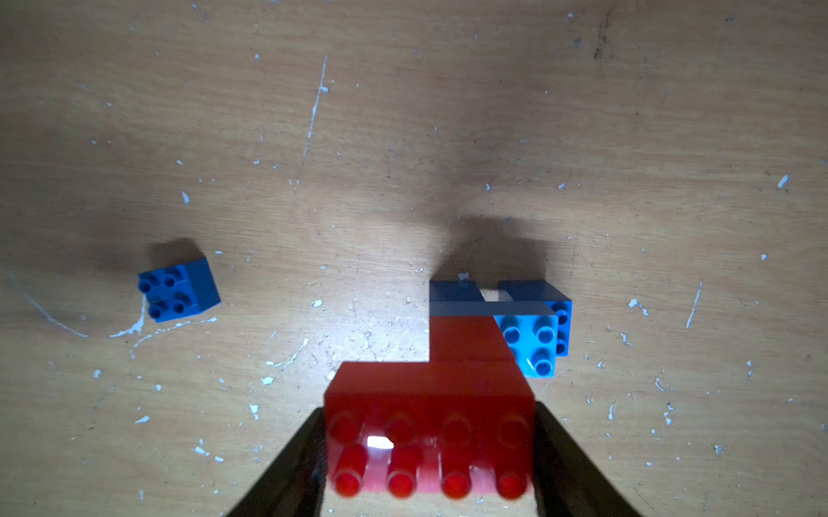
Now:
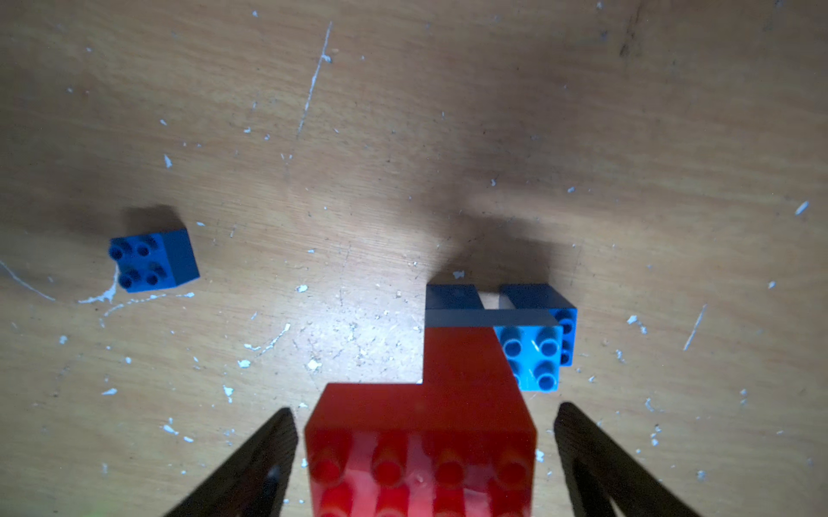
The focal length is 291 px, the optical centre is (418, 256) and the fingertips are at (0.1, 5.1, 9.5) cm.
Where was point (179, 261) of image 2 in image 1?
[202, 289]
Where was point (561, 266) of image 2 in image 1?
[560, 259]
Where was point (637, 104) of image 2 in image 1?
[615, 101]
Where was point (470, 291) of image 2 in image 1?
[471, 287]
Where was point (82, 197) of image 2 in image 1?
[109, 238]
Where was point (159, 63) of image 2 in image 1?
[173, 109]
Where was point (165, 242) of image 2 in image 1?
[188, 272]
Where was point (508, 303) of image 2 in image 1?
[507, 297]
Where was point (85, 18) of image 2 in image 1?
[105, 77]
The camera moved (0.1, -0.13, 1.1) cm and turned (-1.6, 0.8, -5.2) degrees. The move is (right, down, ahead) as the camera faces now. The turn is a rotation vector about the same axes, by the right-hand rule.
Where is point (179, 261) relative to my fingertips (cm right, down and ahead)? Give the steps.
Same point in image 1: (202, 289)
Lens distortion: small
With the camera's turn undone = (202, 289) rotated by (1.6, -0.8, 5.2) degrees = (194, 261)
Shift in x = 194 − 179 = 15 px
Pixels from centre = 194 − 418 = -224 px
Depth = (focal length × move right − pixels from centre × move ahead) ÷ shift = (291 × 0.1 − (-224) × 1.1) ÷ 15 = (29.1 − (-246.4)) ÷ 15 = 275.5 ÷ 15 = 18.4 cm
Right of the camera ≈ -15.3 cm
Down from the camera ≈ 0.3 cm
Offset = (right, down, depth) − fingertips = (-15.3, 0.3, 18.4) − (0.1, 5.1, 9.5) = (-15.4, -4.8, 8.9) cm
Would closing now pinch that exact spot? no
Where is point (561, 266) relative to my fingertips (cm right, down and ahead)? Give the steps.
Same point in image 1: (560, 259)
Lens distortion: small
With the camera's turn undone = (560, 259) rotated by (1.6, -0.8, 5.2) degrees = (554, 263)
Shift in x = 554 − 561 = -7 px, too small to triangulate
Estimated depth ≈ 18.2 cm
Right of the camera = (x − centre x) × depth ÷ focal length = (561 − 418) × 18.2 ÷ 291 = 8.9 cm
Down from the camera = (y − centre y) × depth ÷ focal length = (266 − 256) × 18.2 ÷ 291 = 0.6 cm
Offset = (right, down, depth) − fingertips = (8.9, 0.6, 18.2) − (0.1, 5.1, 9.5) = (8.8, -4.5, 8.7) cm
Would closing now pinch that exact spot? no
